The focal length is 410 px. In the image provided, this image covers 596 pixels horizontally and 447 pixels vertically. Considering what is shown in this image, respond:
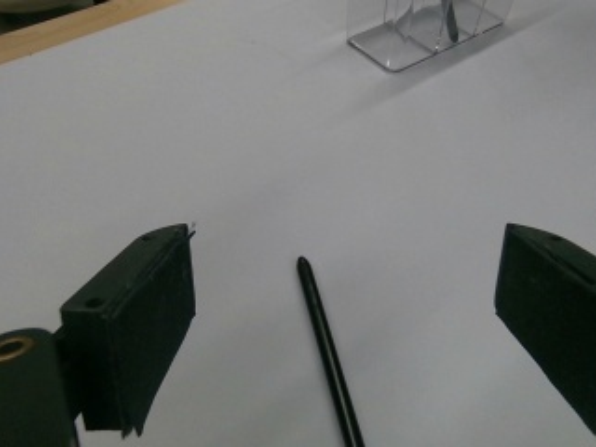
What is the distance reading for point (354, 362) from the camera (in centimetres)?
17.3

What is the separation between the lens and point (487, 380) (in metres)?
0.17

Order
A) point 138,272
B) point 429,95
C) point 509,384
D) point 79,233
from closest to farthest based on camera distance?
point 138,272 → point 509,384 → point 79,233 → point 429,95

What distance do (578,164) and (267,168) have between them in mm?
184

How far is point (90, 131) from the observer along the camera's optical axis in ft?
0.89

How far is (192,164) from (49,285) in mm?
100

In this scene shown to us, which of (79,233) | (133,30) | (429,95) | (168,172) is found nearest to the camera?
(79,233)

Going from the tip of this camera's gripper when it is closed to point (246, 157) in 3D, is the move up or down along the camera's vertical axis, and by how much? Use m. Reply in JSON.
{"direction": "up", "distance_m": 0.048}

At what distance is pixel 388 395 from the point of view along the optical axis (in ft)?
0.54

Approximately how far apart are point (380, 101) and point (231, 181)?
11.8 cm

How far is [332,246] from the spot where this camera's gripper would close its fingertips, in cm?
9.5

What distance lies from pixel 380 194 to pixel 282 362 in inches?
4.22

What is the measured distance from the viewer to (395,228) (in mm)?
213

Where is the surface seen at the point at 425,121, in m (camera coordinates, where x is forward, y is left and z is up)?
(0.261, -0.083, 0.066)

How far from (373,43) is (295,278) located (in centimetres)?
19.1

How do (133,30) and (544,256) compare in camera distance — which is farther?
(133,30)

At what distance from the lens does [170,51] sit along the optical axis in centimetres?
32.1

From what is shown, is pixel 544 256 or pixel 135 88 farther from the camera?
pixel 135 88

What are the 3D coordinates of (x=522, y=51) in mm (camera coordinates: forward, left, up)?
(304, -171, 132)

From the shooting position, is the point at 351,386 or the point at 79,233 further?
the point at 79,233

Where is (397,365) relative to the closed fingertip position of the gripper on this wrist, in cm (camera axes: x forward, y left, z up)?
(5.8, -3.1, -5.3)

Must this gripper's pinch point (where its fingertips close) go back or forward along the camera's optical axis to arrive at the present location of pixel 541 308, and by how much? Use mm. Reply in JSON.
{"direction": "back", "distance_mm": 31}

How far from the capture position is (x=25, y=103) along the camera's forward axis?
0.29m

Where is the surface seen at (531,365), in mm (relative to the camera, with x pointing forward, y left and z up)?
(169, -99, -61)

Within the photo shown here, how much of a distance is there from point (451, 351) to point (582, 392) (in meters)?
0.10

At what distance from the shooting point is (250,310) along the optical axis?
7.47 inches

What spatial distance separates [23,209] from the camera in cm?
23.2
